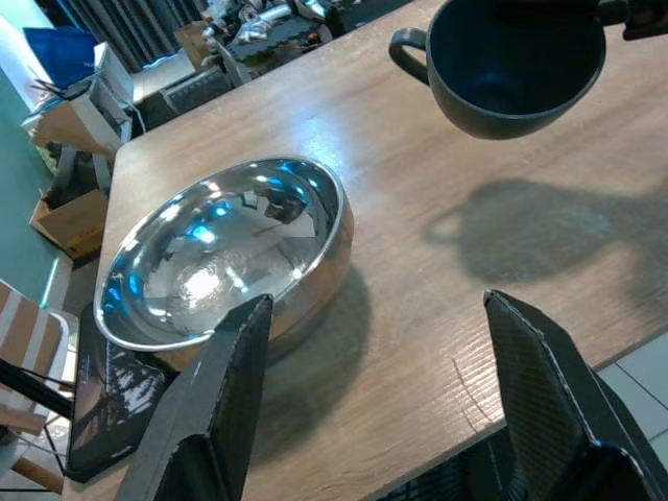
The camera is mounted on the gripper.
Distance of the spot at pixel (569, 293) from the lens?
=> 25.4 cm
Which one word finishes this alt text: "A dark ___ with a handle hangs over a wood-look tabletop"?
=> Mug
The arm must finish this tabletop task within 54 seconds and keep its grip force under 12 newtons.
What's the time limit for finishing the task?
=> 54 seconds
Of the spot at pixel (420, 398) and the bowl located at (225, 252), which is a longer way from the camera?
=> The bowl located at (225, 252)
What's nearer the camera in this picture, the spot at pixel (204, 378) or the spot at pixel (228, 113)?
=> The spot at pixel (204, 378)
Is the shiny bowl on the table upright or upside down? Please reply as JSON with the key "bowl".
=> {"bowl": "upright"}
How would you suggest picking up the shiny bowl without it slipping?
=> Grip the rim firmly, keep it level
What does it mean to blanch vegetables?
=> Boil briefly, then chill in ice water
